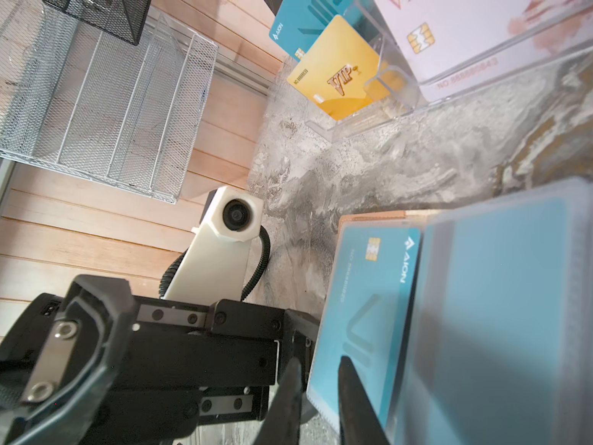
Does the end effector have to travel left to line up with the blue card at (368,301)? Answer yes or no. no
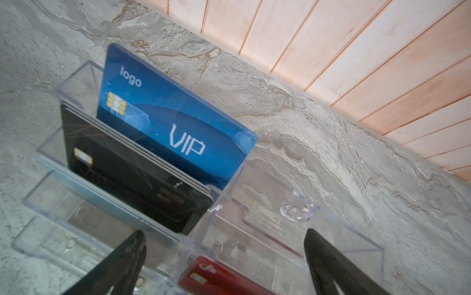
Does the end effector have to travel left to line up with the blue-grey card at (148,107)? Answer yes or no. yes
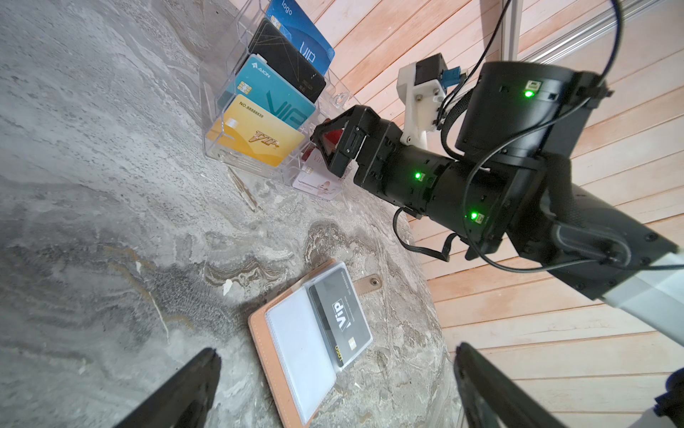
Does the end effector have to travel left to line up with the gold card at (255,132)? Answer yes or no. yes
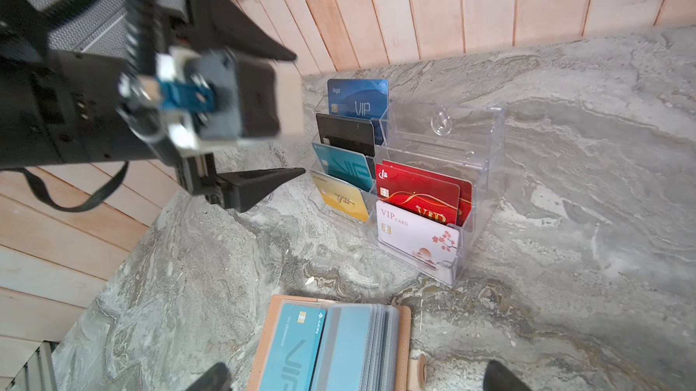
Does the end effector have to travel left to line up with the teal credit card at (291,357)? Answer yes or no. yes
